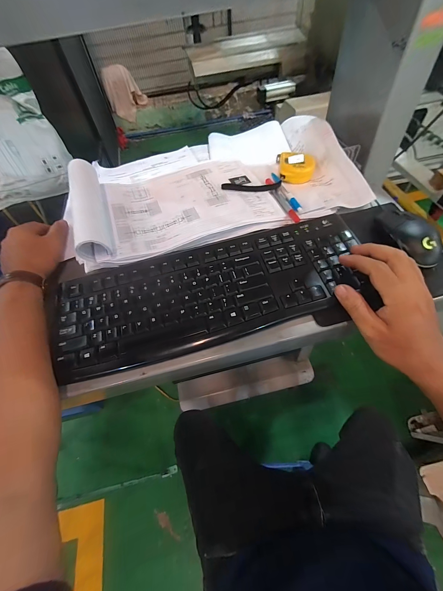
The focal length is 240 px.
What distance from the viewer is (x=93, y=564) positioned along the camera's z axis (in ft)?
3.307

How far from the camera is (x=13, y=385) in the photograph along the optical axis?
247 mm

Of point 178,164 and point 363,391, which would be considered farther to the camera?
point 363,391

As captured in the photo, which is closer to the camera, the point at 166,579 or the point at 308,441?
the point at 166,579

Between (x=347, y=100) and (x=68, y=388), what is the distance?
69.7cm

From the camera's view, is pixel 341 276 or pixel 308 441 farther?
pixel 308 441

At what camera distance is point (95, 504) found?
3.607ft

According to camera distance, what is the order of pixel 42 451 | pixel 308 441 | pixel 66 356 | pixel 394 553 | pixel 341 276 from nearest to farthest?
pixel 42 451 < pixel 66 356 < pixel 341 276 < pixel 394 553 < pixel 308 441

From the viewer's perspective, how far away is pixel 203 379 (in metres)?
1.155

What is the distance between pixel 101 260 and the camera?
323 millimetres

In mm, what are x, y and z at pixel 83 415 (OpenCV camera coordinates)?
(-728, 631, 1275)

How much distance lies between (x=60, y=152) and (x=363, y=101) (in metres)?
0.663

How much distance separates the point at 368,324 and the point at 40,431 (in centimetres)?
37.7

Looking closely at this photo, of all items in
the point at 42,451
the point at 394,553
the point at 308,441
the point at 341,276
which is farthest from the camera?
the point at 308,441

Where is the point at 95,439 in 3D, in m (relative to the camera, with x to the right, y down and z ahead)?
(-0.656, 0.748, 1.256)

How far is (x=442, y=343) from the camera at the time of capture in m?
0.268

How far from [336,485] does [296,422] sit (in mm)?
822

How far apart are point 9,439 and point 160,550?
3.977 ft

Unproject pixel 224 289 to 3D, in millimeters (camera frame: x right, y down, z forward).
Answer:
(4, -8, 325)

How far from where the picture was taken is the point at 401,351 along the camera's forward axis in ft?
0.872

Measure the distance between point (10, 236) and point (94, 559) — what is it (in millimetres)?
1394

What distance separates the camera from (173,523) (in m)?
1.062

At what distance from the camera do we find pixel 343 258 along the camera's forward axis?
0.312 meters
